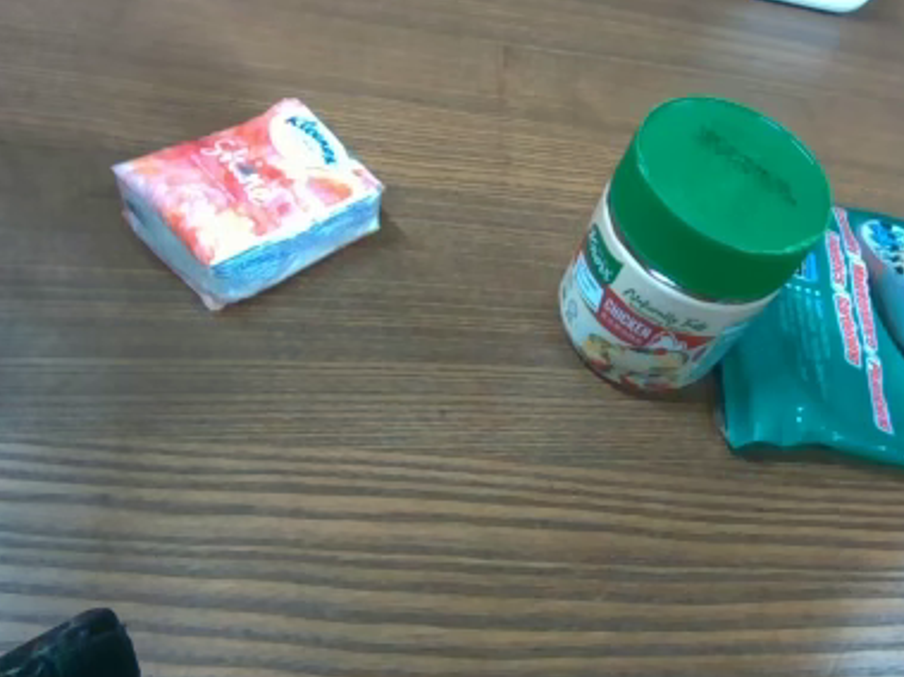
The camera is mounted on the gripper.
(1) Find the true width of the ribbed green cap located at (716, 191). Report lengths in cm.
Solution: 6.0 cm
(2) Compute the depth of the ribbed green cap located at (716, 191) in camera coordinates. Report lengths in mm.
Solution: 229 mm
